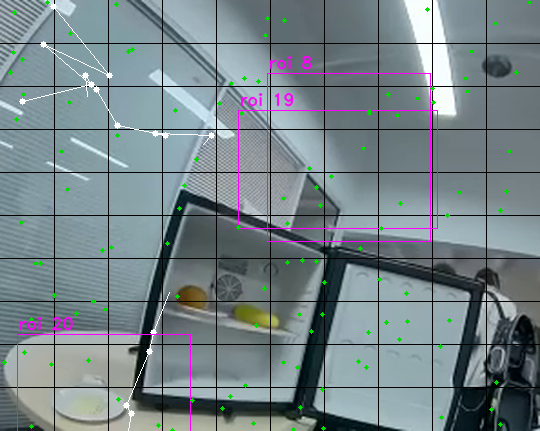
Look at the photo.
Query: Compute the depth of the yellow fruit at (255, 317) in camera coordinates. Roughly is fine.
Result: 716 mm
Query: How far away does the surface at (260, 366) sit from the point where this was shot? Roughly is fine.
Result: 775 mm
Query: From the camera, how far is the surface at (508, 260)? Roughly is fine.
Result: 2152 mm
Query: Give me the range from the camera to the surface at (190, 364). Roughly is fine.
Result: 708 mm
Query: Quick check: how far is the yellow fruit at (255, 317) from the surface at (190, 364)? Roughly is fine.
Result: 240 mm
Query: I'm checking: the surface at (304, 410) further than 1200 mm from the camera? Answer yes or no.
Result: no
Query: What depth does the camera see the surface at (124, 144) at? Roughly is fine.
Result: 1462 mm
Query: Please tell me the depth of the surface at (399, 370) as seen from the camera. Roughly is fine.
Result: 524 mm
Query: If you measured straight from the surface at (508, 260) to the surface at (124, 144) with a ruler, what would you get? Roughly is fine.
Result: 3340 mm
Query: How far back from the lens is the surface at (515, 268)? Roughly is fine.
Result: 2171 mm
